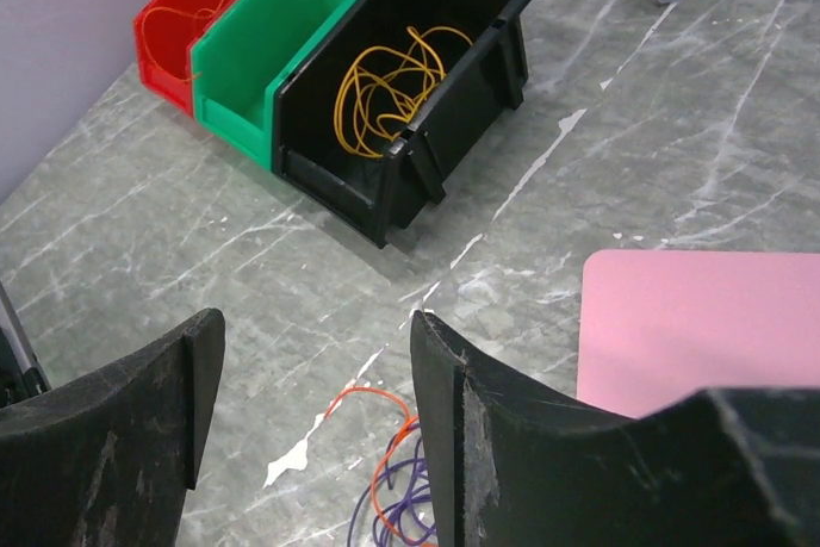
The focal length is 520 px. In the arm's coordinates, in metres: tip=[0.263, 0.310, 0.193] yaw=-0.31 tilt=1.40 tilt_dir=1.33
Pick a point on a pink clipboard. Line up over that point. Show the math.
Pink clipboard: pixel (700, 319)
Going straight down, the gripper lands at: (454, 436)
Gap right in the picture ≈ 0.135 m
Gap up in the picture ≈ 0.047 m
Picture right, in the arm's axes = (cos(yaw), sin(yaw)) = (cos(-0.31), sin(-0.31)) = (0.952, -0.305)
Picture up, in the arm's axes = (-sin(yaw), cos(yaw)) = (0.305, 0.952)
Move = gap right * picture right + gap up * picture up = 0.135 * (0.952, -0.305) + 0.047 * (0.305, 0.952) = (0.143, 0.004) m
Target = tip + move = (0.263, 0.310) + (0.143, 0.004) = (0.406, 0.314) m
Distance to move = sqrt(0.143^2 + 0.004^2) = 0.143 m
Lined up already (within 0.02 m)? 0.143 >= 0.02, so no
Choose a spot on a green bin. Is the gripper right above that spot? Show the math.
Green bin: pixel (258, 41)
Going straight down, the gripper lands at: (454, 436)
Gap right in the picture ≈ -0.127 m
Gap up in the picture ≈ 0.341 m
Picture right, in the arm's axes = (cos(yaw), sin(yaw)) = (cos(-0.31), sin(-0.31)) = (0.952, -0.305)
Picture up, in the arm's axes = (-sin(yaw), cos(yaw)) = (0.305, 0.952)
Move = gap right * picture right + gap up * picture up = -0.127 * (0.952, -0.305) + 0.341 * (0.305, 0.952) = (-0.017, 0.363) m
Target = tip + move = (0.263, 0.310) + (-0.017, 0.363) = (0.246, 0.673) m
Distance to move = sqrt((-0.017)^2 + 0.363^2) = 0.363 m
Lined up (within 0.02 m)? 0.363 >= 0.02, so no
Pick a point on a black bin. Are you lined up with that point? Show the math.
Black bin: pixel (483, 4)
Going straight down, the gripper lands at: (454, 436)
Gap right in the picture ≈ 0.064 m
Gap up in the picture ≈ 0.260 m
Picture right, in the arm's axes = (cos(yaw), sin(yaw)) = (cos(-0.31), sin(-0.31)) = (0.952, -0.305)
Picture up, in the arm's axes = (-sin(yaw), cos(yaw)) = (0.305, 0.952)
Move = gap right * picture right + gap up * picture up = 0.064 * (0.952, -0.305) + 0.260 * (0.305, 0.952) = (0.140, 0.228) m
Target = tip + move = (0.263, 0.310) + (0.140, 0.228) = (0.403, 0.538) m
Distance to move = sqrt(0.140^2 + 0.228^2) = 0.268 m
Lined up (within 0.02 m)? 0.268 >= 0.02, so no
